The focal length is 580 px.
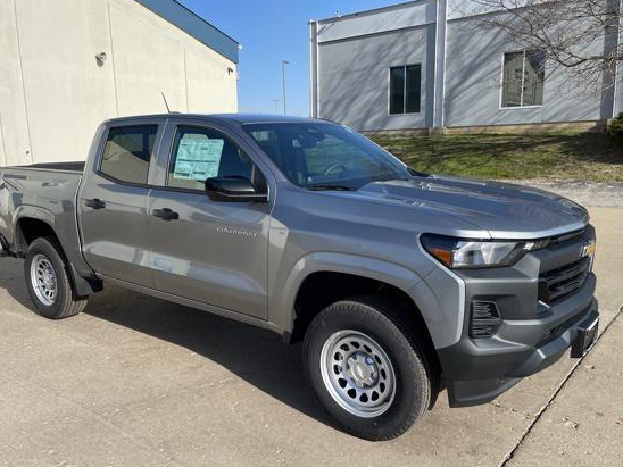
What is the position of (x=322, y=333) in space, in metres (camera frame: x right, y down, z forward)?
(0.06, 0.58, 3.41)

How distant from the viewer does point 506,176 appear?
1670 centimetres

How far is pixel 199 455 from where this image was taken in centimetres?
318

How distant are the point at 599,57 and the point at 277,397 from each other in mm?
17218

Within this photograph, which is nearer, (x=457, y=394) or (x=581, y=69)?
(x=457, y=394)

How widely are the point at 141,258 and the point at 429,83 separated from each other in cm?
2165

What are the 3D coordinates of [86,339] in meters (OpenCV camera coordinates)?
(-1.95, 0.92, 5.02)

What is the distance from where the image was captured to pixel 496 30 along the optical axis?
72.5 feet

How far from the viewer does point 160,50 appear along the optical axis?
17523 millimetres

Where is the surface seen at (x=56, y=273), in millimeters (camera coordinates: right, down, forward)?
(-2363, 369, 5346)

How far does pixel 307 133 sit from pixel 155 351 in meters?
2.14

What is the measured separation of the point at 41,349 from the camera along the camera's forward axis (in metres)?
4.77

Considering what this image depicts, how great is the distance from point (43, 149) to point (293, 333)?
13227 mm

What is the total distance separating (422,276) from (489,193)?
99 cm

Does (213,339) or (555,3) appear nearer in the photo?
(213,339)

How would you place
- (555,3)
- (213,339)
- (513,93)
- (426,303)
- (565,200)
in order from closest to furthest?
(426,303) < (565,200) < (213,339) < (555,3) < (513,93)

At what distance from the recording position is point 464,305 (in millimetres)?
2854

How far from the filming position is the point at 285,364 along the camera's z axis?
4468 mm

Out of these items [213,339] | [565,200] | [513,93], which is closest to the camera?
[565,200]

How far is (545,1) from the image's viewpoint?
63.3 feet

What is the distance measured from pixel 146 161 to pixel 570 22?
760 inches

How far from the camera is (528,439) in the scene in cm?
335

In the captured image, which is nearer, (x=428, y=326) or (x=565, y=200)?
(x=428, y=326)
